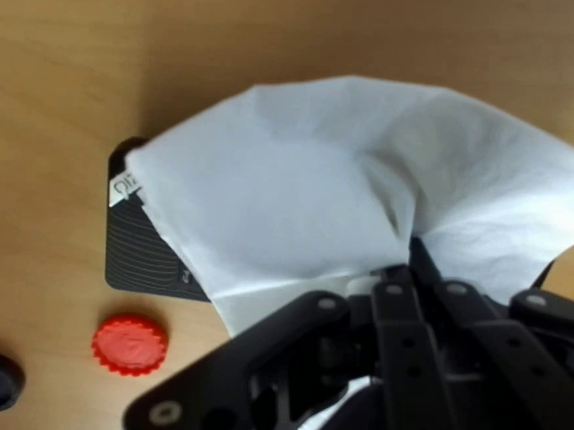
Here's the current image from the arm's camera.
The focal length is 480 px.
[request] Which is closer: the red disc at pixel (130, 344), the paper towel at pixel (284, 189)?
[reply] the paper towel
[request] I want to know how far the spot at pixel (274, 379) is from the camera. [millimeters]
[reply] 101 millimeters
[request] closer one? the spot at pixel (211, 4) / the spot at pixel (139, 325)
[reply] the spot at pixel (211, 4)
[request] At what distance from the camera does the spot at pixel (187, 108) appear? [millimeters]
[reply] 175 millimeters
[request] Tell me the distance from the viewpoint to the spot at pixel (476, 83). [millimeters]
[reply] 169 millimeters
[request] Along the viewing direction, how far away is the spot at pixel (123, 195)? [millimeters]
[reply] 182 millimeters
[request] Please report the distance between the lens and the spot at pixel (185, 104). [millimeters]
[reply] 174 millimeters
